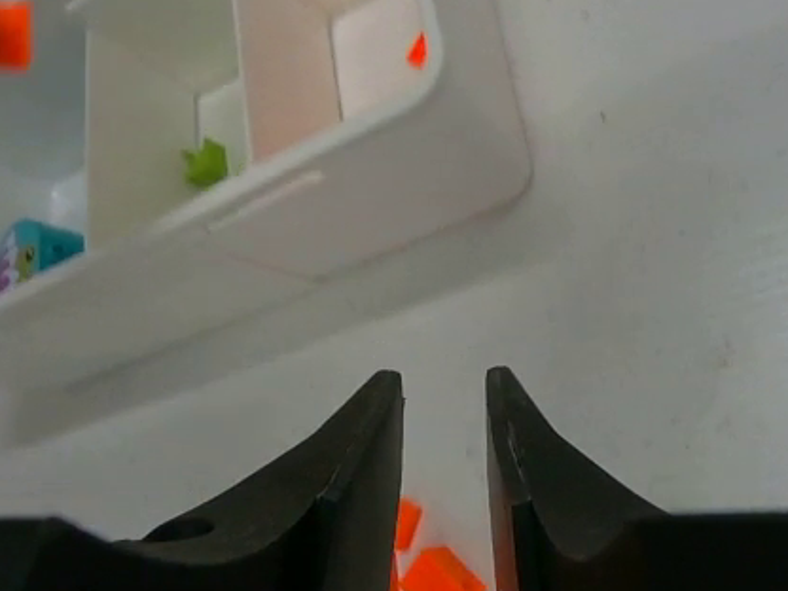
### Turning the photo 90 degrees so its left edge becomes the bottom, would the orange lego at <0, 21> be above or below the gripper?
below

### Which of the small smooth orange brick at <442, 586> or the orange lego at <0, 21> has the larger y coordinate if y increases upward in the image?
the orange lego

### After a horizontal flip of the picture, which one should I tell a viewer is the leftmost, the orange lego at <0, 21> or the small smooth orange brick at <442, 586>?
the small smooth orange brick

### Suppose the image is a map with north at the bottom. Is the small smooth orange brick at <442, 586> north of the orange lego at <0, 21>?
yes

